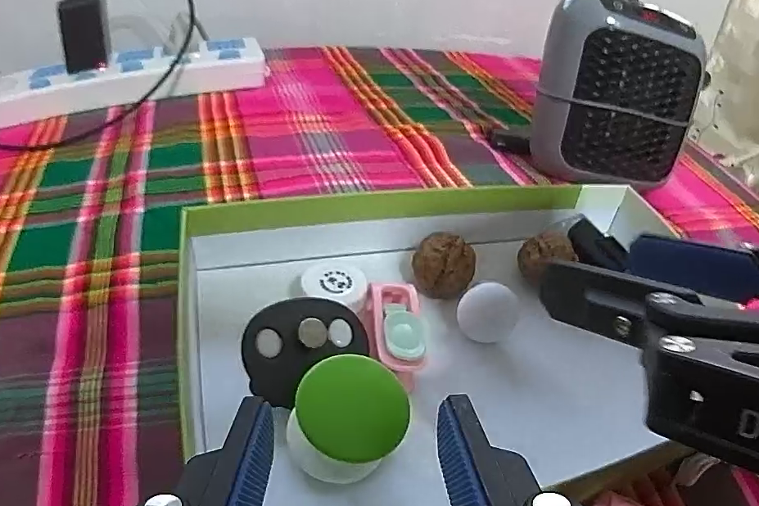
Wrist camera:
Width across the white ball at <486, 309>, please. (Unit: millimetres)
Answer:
26 mm.
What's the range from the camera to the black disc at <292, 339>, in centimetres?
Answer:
17 cm.
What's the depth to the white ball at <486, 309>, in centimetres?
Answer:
19 cm.
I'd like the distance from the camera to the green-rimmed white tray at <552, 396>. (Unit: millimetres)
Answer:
188 mm.
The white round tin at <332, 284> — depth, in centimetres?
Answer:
20 cm.
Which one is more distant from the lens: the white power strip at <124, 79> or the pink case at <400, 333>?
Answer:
The white power strip.
